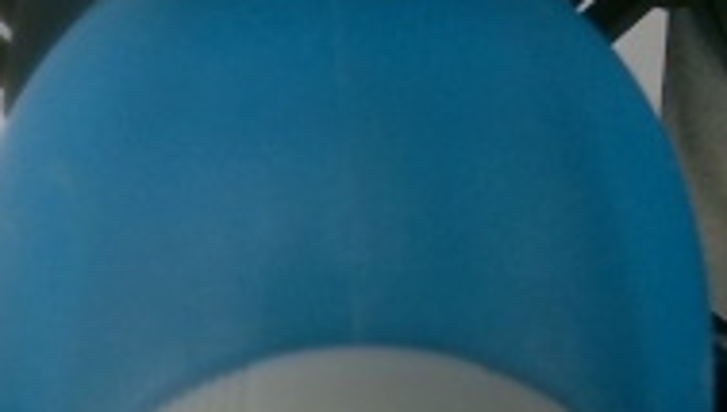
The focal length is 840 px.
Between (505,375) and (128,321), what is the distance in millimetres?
34

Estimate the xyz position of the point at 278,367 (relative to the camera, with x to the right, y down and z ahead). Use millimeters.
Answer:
(-7, 13, 69)

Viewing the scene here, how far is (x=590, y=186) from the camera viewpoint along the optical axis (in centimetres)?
8.5

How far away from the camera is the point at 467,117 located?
0.271 feet

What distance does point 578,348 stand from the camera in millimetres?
81

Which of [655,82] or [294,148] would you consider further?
[655,82]

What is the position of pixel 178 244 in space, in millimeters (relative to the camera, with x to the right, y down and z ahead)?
(-17, 4, 76)

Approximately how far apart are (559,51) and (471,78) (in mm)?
11

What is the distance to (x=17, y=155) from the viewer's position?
0.270 feet

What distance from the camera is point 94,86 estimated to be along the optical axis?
82mm

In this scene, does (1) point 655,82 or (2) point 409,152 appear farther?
(1) point 655,82

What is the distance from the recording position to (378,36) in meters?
0.083

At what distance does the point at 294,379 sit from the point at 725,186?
0.352 m

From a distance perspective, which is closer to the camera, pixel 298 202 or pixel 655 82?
pixel 298 202

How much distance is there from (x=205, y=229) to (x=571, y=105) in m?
0.038

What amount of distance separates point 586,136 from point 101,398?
0.174ft

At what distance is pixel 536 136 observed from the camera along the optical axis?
0.084 metres

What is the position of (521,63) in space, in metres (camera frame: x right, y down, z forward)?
(0.015, -0.014, 0.087)

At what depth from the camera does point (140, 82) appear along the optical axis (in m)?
0.081

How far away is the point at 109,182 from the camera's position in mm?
78

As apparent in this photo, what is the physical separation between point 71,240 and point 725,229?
1.154 feet
